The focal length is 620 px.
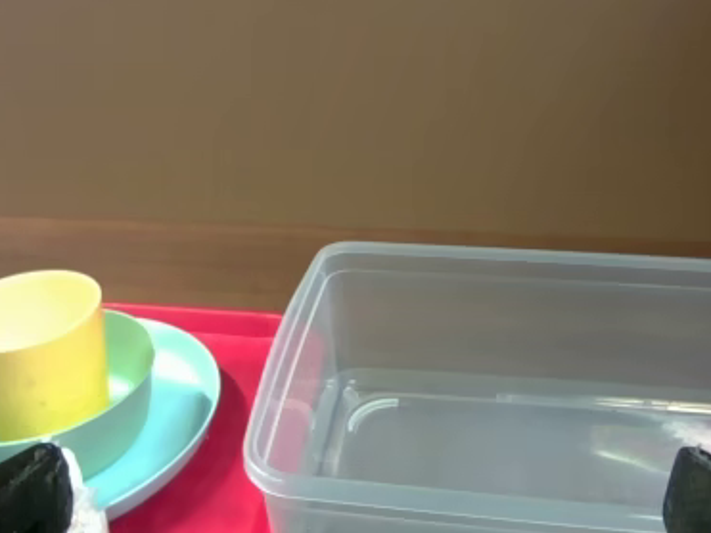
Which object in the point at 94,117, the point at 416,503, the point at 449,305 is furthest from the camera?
the point at 94,117

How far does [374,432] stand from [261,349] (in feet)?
0.365

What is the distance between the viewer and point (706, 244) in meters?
0.601

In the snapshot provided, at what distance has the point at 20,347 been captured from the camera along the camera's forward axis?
287mm

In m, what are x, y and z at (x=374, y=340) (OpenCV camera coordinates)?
(0.012, 0.045, 0.387)

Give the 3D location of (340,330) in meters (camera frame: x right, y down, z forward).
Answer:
(-0.009, 0.039, 0.383)

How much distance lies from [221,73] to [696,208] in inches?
18.66

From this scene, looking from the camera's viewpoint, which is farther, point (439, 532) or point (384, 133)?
point (384, 133)

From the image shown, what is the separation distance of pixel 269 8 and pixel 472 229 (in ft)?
0.933

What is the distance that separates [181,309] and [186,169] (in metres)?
0.210

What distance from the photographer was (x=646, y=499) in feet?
1.043

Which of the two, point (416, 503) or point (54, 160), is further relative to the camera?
point (54, 160)

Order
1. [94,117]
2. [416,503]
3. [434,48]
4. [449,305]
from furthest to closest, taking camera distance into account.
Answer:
[94,117] > [434,48] > [449,305] > [416,503]

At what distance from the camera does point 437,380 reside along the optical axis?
396 mm

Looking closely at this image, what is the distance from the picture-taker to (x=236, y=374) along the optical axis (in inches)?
16.23

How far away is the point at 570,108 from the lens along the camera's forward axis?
562 mm

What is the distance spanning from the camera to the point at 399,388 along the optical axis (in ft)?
1.298

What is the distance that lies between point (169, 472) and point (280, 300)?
0.208 meters

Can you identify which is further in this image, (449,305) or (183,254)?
(183,254)

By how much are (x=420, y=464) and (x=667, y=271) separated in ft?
0.576

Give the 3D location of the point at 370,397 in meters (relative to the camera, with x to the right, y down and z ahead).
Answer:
(0.010, 0.082, 0.391)

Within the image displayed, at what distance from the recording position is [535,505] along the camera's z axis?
0.211 m

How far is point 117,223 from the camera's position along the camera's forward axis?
0.641m
